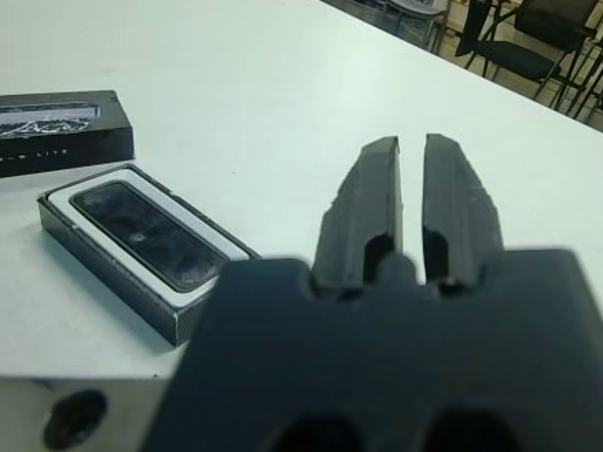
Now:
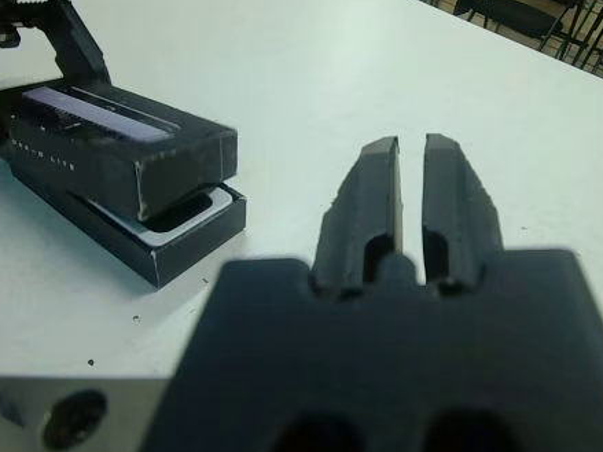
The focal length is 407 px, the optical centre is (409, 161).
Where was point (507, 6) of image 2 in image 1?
[507, 49]
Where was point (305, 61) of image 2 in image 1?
[316, 112]
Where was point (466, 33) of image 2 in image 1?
[468, 84]
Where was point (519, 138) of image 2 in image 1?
[519, 193]
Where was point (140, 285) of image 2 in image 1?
[158, 342]
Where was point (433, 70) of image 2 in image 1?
[437, 122]
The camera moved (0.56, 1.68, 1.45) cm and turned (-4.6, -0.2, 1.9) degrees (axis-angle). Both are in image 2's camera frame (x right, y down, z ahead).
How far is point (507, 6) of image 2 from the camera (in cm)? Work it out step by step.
Same point in image 1: (507, 49)
Lens distortion: small
Corrected for the turn = (507, 49) rotated by (4.6, 0.2, -1.9) degrees = (507, 10)
Disparity in y = 10 - 6 = 4 px, too small to triangulate
Depth by eye ≈ 246.1 cm
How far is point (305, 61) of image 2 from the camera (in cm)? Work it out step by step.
Same point in image 1: (316, 112)
Lens distortion: small
Corrected for the turn = (316, 112) rotated by (4.6, 0.2, -1.9) degrees = (314, 82)
Disparity in y = 82 - 61 = 21 px
Pixels from centre = 82 - 161 = -79 px
Depth = (focal length · move down - pixels from centre · move ahead) / disparity = (407 · 1.68 - (-79) · 1.45) / 21 = (683.76 - (-114.55)) / 21 = 798.31 / 21 = 38.0 cm
